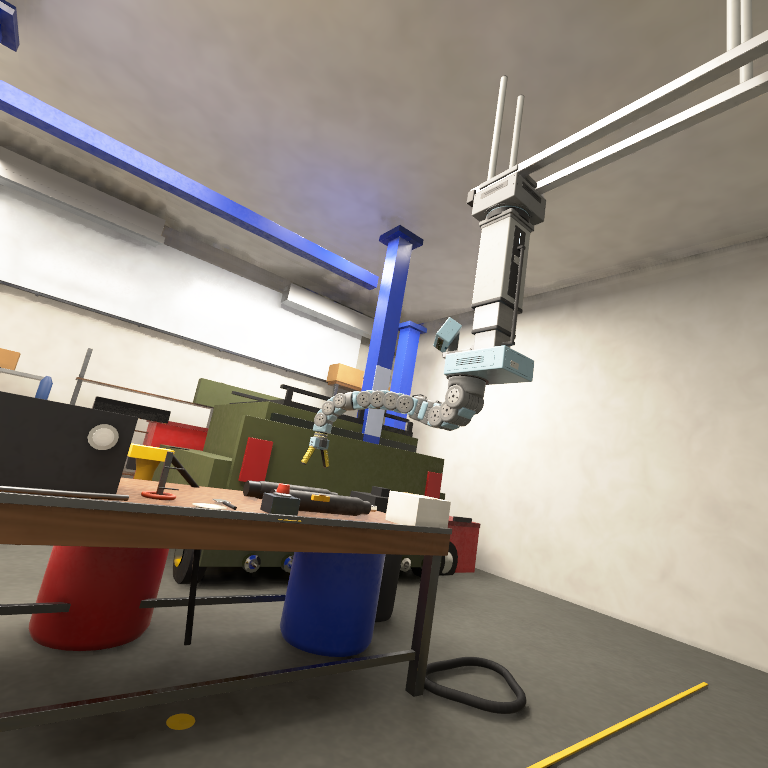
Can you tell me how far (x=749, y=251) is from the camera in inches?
178.83

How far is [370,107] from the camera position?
3710 mm

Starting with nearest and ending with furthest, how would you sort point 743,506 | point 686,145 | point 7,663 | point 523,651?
point 7,663, point 523,651, point 686,145, point 743,506

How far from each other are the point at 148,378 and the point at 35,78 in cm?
354.7

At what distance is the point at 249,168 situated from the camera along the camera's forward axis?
4789 millimetres

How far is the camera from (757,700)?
9.810 feet

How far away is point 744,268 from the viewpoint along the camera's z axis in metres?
4.54

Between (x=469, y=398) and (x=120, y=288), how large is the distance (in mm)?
5941

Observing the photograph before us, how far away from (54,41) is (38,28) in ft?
0.38

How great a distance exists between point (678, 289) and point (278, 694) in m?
5.62

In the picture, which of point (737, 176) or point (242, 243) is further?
point (242, 243)

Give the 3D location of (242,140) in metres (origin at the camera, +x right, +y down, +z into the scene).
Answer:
(-1.468, -2.525, 4.373)

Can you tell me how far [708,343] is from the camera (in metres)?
4.62

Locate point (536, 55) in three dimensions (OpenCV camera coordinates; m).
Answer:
(1.098, -2.366, 3.036)

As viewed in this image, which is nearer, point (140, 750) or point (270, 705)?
point (140, 750)

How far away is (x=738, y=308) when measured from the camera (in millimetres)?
4487

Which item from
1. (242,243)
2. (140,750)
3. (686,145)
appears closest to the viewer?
(140,750)

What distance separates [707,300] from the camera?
4.73 meters

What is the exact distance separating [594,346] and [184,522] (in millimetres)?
5482

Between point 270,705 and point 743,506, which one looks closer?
point 270,705

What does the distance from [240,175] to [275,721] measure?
5138 millimetres

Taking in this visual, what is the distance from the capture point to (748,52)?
1179 millimetres

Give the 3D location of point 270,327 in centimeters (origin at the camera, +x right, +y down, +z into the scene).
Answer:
(-194.0, -96.6, 720.5)
